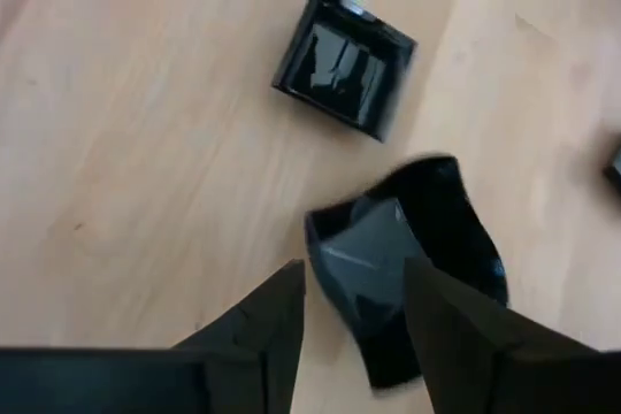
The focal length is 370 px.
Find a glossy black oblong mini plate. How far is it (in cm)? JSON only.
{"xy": [342, 69], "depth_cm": 18.7}
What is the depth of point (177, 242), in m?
0.165
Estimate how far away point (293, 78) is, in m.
0.177
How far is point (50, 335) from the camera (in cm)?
14.6
